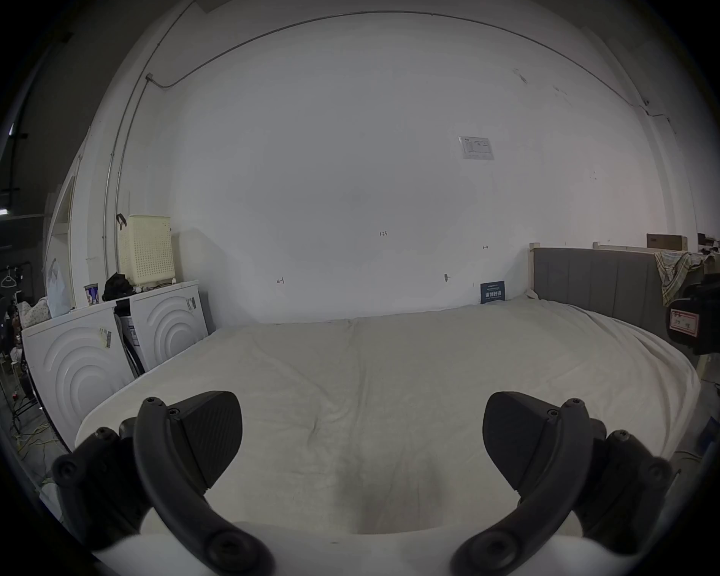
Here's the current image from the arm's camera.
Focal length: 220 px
Prompt: Compare the depth of the spot at pixel (496, 423) and the spot at pixel (510, 170); which is closer to the camera?
Response: the spot at pixel (496, 423)

Prompt: Compare the depth of the spot at pixel (514, 262) and the spot at pixel (346, 465); which is closer to the camera?
Response: the spot at pixel (346, 465)

Prompt: Compare the depth of the spot at pixel (491, 390) and the spot at pixel (231, 208); which is closer to the camera?
Response: the spot at pixel (491, 390)

Prompt: If I drew a straight line from the spot at pixel (510, 170) to the spot at pixel (346, 465), how long would it be?
Response: 164.7 centimeters

Prompt: please estimate depth for the spot at pixel (435, 156)
Response: 107.9 centimeters

Prompt: How far apart, point to point, are the spot at pixel (514, 262) and the spot at pixel (231, 208)?
Response: 187.1 centimeters

